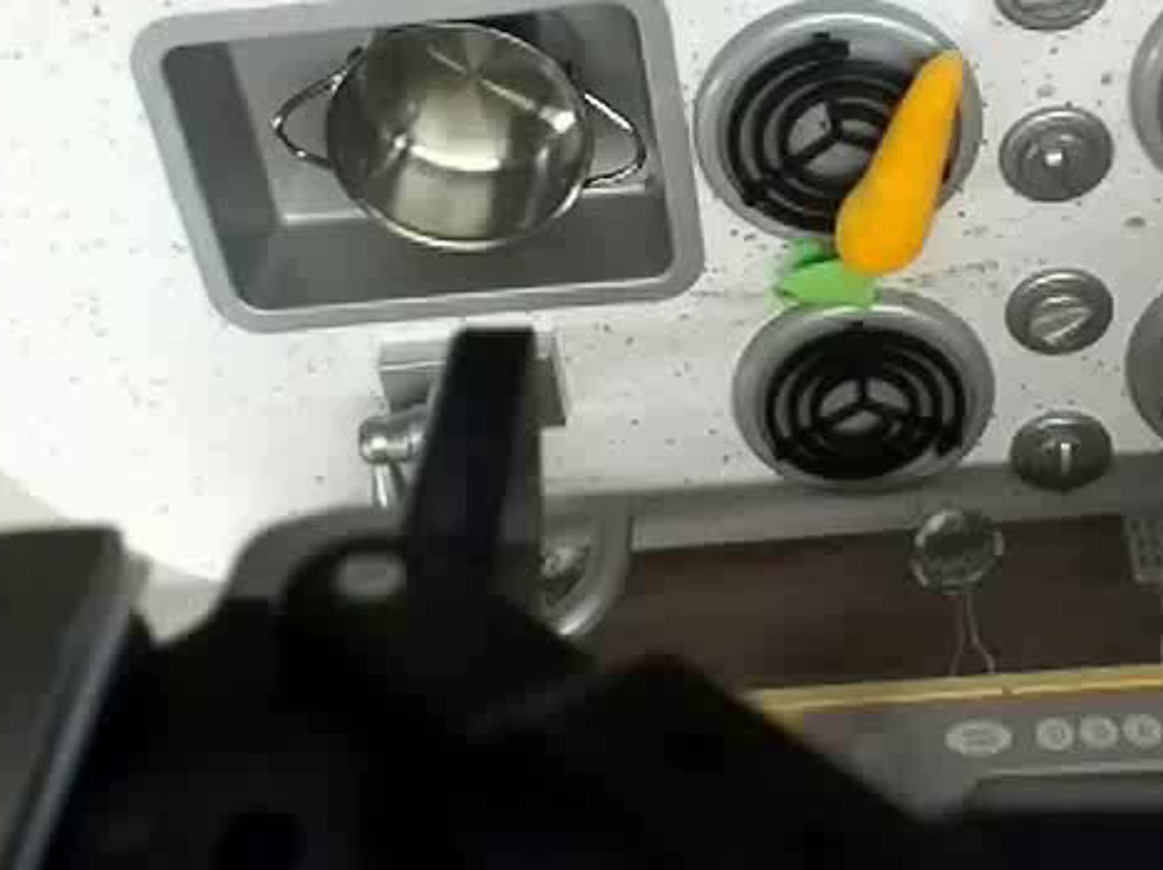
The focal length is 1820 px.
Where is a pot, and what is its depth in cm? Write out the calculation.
Pixel: (457, 137)
Edge pixels: (352, 53), (561, 212)
Apparent span = √((561 − 352)² + (212 − 53)²) = 263 px
Physical span ≈ 12.9 cm
Distance from the camera = focal length × physical span / apparent span = 1820 × 12.9 / 263 = 89.3 cm
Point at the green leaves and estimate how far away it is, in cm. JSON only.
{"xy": [824, 278], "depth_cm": 90.4}
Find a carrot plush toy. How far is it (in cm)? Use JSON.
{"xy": [898, 164], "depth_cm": 85.1}
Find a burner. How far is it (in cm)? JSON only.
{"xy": [797, 132], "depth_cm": 85.8}
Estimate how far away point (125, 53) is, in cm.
84.8
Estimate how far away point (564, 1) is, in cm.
82.3
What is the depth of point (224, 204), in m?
0.905
